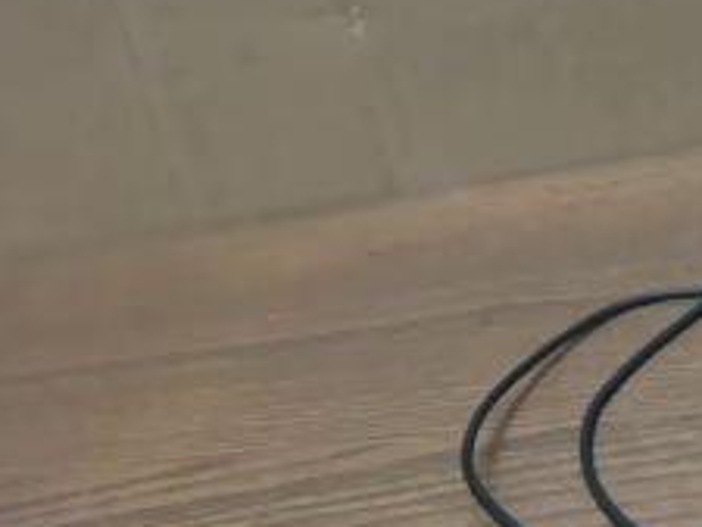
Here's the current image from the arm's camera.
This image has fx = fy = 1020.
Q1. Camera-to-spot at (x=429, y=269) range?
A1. 56.3 cm

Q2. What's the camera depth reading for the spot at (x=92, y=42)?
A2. 66.8 cm

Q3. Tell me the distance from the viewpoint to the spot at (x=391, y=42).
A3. 61.9 cm

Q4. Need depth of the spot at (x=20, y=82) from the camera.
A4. 69.4 cm

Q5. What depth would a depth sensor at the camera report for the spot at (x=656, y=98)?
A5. 59.5 cm

